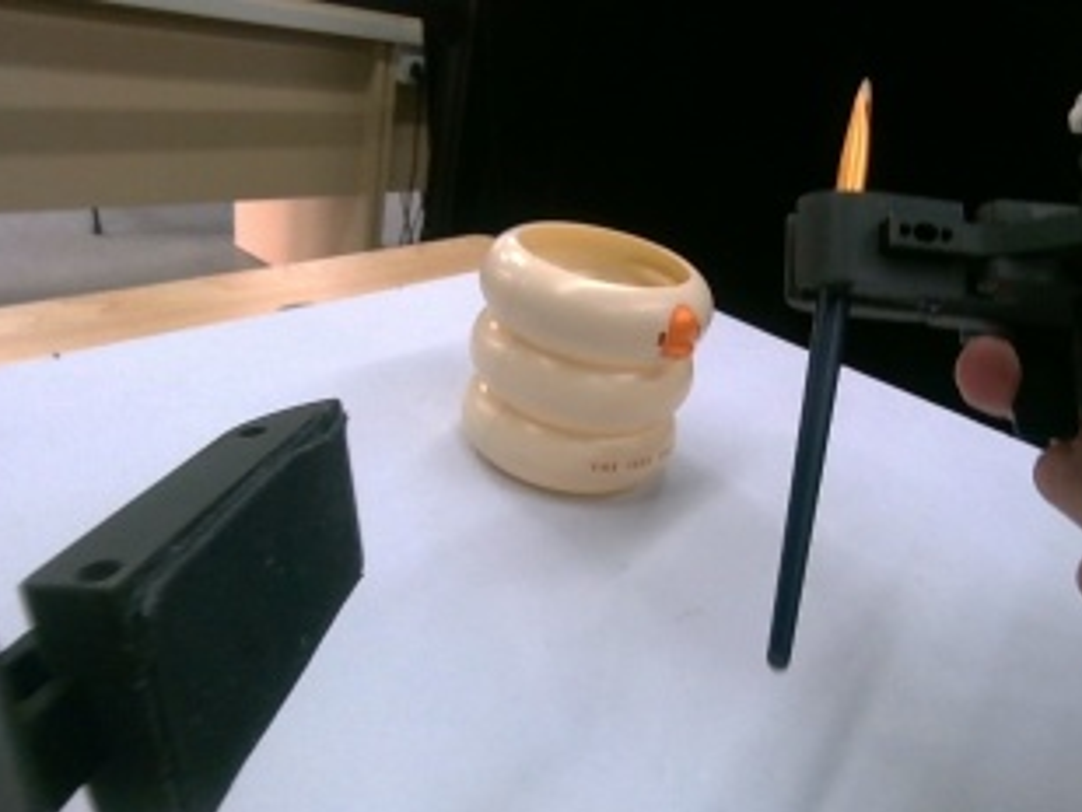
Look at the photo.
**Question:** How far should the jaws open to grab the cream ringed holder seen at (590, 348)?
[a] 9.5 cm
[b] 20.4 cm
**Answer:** a

